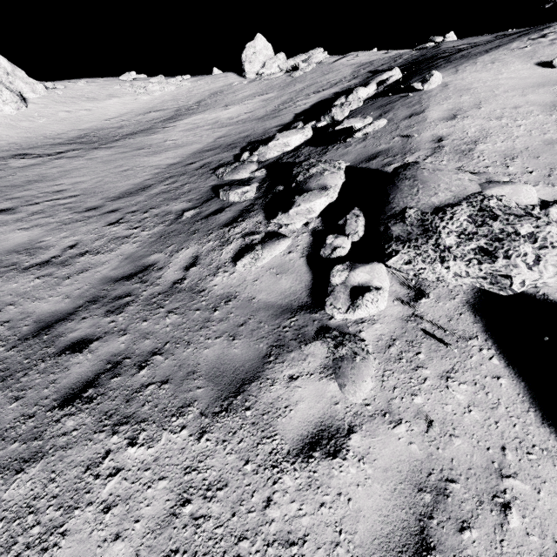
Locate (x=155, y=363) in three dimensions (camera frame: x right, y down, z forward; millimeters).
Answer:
(-1734, 1195, 3922)

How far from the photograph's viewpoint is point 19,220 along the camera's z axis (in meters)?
9.30

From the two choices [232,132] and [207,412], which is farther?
[232,132]

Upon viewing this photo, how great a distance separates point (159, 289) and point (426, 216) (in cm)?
478

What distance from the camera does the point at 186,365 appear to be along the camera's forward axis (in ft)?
12.5

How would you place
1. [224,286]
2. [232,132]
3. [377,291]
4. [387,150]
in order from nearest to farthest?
[377,291], [224,286], [387,150], [232,132]

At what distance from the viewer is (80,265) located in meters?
6.69

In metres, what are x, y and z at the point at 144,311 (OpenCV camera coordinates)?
(-2.39, 0.58, 4.95)

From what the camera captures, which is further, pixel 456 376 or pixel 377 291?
pixel 377 291

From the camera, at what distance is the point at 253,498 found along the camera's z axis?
102 inches

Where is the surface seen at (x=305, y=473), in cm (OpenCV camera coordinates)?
(25, 186, 267)

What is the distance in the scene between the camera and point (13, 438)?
3.37 m

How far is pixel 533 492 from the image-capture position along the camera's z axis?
230cm

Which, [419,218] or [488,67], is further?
[488,67]

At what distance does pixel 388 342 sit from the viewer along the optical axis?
3.54 metres

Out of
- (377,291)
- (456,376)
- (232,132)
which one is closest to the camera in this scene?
(456,376)

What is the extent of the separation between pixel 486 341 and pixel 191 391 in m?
3.61

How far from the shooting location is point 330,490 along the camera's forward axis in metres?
2.55

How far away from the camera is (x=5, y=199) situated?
11.2 m

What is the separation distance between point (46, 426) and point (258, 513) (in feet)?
9.28

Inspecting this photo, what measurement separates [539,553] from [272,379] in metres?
2.53

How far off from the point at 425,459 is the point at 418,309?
1695 millimetres

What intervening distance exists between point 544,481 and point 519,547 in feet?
1.90
